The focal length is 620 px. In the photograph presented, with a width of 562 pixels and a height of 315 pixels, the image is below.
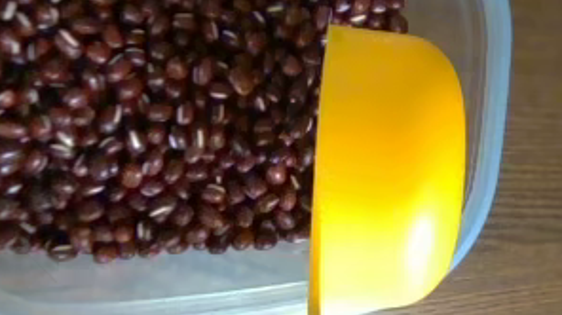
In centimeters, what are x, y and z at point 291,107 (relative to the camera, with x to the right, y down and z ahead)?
(0.4, -1.5, 18.8)

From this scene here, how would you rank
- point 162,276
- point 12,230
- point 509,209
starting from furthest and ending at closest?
1. point 509,209
2. point 162,276
3. point 12,230

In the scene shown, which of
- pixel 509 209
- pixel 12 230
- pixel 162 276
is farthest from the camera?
pixel 509 209

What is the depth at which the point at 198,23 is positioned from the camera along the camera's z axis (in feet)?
0.563

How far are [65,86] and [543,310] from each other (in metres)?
0.266

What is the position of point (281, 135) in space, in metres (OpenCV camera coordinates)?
(0.001, -0.007, 0.187)

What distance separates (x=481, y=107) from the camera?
0.599ft

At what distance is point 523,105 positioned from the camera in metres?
0.283

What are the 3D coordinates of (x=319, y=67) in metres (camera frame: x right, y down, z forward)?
(0.013, -0.028, 0.192)

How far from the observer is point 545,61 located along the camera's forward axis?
0.932ft

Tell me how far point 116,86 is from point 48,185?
30 millimetres

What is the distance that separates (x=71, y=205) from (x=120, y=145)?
0.064 ft

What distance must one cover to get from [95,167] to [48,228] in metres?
0.019

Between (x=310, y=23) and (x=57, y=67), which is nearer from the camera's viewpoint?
(x=57, y=67)

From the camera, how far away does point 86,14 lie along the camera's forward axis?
0.515ft

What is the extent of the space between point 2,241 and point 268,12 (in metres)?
0.093

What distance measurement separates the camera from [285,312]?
173 mm

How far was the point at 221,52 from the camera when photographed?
17.6cm

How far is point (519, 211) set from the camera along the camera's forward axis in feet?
0.967

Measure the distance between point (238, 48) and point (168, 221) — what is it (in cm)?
5.2

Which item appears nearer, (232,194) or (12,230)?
(12,230)

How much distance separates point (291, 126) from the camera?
0.188 metres

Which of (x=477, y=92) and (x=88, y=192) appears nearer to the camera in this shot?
(x=88, y=192)
